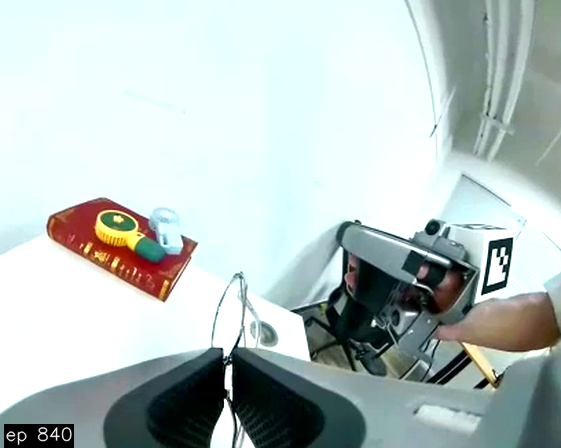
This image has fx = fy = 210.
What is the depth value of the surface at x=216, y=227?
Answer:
About 30.2 inches
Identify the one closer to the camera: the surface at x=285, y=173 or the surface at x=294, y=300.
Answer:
The surface at x=285, y=173
